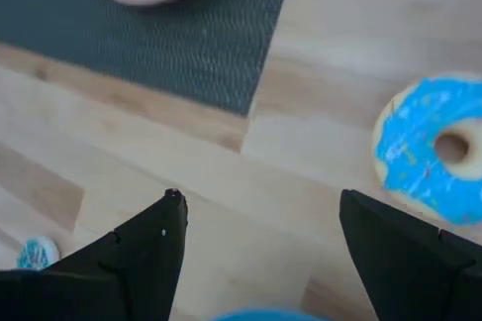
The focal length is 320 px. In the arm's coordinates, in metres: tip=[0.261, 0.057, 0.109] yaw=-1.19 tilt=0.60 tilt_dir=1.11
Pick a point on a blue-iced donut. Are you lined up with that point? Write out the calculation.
Blue-iced donut: pixel (460, 150)
Where the gripper would land if lowered straight down: (324, 186)
Offset right in the image ~ 0.079 m
Offset up in the image ~ 0.023 m
Image right, in the arm's axes = (cos(yaw), sin(yaw)) = (cos(-1.19), sin(-1.19)) = (0.372, -0.928)
Image up, in the arm's axes = (-sin(yaw), cos(yaw)) = (0.928, 0.372)
Move = offset right * image right + offset up * image up = 0.079 * (0.372, -0.928) + 0.023 * (0.928, 0.372) = (0.051, -0.065) m
Goal = tip + move = (0.261, 0.057) + (0.051, -0.065) = (0.312, -0.008) m
Distance to move = sqrt(0.051**2 + (-0.065)**2) = 0.083 m
Lined up (within 0.02 m)? 0.083 >= 0.02, so no
